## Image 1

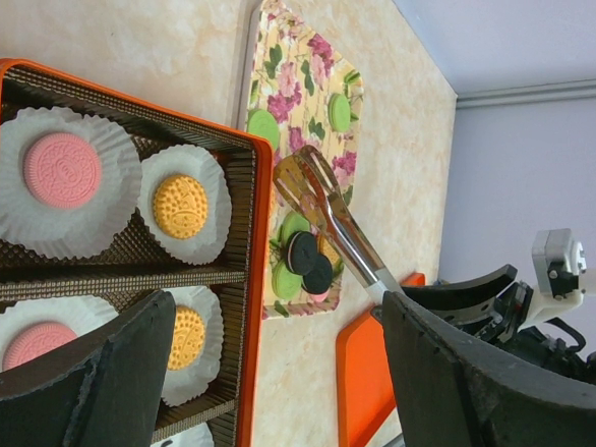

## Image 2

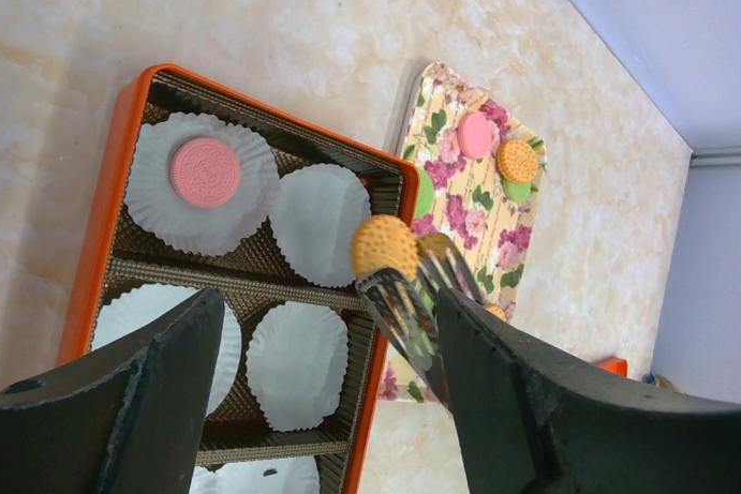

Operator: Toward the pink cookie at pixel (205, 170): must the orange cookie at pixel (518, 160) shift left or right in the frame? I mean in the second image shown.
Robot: Left
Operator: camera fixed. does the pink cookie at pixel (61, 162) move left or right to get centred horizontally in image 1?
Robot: Right
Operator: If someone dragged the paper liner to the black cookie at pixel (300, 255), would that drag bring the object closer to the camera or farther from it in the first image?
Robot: Farther
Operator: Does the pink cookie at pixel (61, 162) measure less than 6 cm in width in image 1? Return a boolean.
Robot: True
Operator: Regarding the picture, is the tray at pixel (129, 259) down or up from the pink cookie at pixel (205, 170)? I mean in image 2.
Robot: Down
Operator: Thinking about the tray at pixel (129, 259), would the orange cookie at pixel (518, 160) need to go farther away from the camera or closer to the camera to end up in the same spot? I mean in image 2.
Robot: Closer
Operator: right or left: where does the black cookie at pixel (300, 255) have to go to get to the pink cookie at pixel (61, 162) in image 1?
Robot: Left
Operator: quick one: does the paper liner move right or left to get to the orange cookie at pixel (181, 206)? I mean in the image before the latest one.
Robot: Right
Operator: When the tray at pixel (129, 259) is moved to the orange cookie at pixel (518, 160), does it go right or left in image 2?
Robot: Right
